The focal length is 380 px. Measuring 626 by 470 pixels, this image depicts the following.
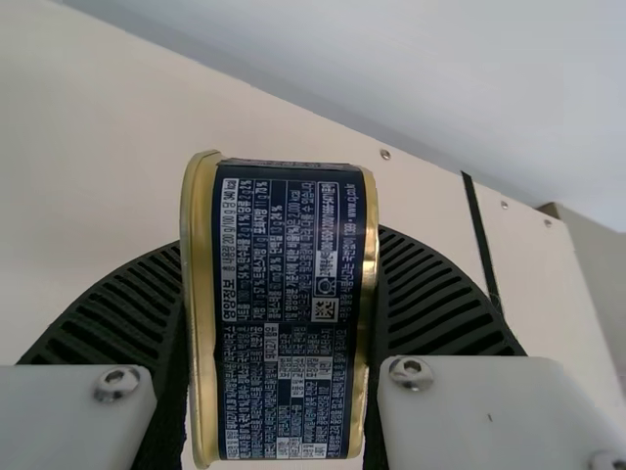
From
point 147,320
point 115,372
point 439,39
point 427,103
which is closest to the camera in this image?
point 115,372

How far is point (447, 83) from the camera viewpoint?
1.460 ft

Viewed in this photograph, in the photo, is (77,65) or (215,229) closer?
(215,229)

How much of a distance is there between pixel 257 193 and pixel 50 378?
0.06 meters

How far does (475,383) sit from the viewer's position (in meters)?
0.07

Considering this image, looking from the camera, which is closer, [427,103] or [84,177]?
[84,177]

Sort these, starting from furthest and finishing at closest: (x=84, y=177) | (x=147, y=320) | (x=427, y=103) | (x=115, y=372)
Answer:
(x=427, y=103), (x=84, y=177), (x=147, y=320), (x=115, y=372)

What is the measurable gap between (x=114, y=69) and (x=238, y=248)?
0.28 meters

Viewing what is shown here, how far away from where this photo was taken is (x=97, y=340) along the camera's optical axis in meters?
0.08

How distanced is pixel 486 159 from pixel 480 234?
0.424ft

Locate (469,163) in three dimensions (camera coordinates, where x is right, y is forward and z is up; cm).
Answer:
(23.9, 58.3, 10.1)

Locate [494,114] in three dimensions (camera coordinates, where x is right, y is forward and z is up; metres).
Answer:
(0.234, 0.489, 0.148)

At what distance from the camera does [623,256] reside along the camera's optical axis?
793 millimetres

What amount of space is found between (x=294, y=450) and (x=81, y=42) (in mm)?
324

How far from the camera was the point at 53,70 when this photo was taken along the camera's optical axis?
270 millimetres

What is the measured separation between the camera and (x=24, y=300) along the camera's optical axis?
21.5 cm

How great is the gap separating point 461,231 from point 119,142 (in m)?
0.41

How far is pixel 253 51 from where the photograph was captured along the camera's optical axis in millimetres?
401

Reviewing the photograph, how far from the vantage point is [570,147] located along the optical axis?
547mm

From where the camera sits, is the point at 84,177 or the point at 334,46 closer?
the point at 84,177

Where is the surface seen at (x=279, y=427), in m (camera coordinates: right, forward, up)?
(-0.009, 0.105, -0.055)

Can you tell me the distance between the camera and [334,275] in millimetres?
98

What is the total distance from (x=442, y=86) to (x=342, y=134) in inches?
5.39
